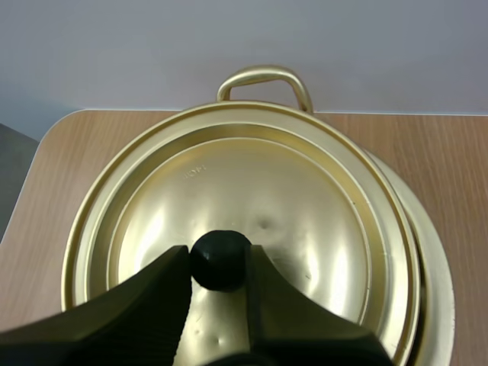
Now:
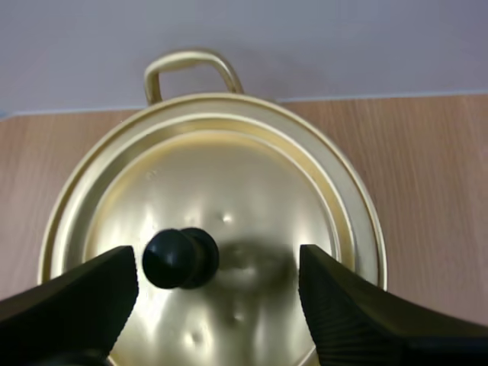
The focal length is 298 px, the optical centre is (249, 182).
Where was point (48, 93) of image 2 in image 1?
[121, 91]
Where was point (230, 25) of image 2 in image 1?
[318, 33]
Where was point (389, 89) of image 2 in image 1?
[461, 107]
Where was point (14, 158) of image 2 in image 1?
[80, 151]
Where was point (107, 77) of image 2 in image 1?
[181, 78]
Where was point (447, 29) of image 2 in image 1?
out of view
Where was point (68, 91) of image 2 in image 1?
[139, 90]
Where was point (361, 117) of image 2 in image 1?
[429, 133]
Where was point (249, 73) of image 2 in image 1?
[322, 82]
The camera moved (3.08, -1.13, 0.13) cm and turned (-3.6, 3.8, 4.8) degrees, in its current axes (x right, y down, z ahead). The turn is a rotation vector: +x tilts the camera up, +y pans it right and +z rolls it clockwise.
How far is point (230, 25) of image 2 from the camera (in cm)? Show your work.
Same point in image 1: (318, 33)
Lens distortion: small
With the camera's turn undone = (318, 33) rotated by (3.6, -3.8, -4.8) degrees = (286, 6)
Parallax in x = 286 - 230 = 56 px
Pixels from centre = 286 - 249 = 37 px
Depth = (focal length * move right - pixels from centre * move ahead) / parallax = (298 * 3.08 - 37 * 0.13) / 56 = (917.84 - 4.81) / 56 = 913.03 / 56 = 16.3 cm
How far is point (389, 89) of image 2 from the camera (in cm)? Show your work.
Same point in image 1: (461, 107)
Lens distortion: small
With the camera's turn undone = (461, 107) rotated by (3.6, -3.8, -4.8) degrees = (429, 74)
Parallax in x = 429 - 389 = 40 px
Pixels from centre = 429 - 249 = 180 px
Depth = (focal length * move right - pixels from centre * move ahead) / parallax = (298 * 3.08 - 180 * 0.13) / 40 = (917.84 - 23.4) / 40 = 894.44 / 40 = 22.4 cm
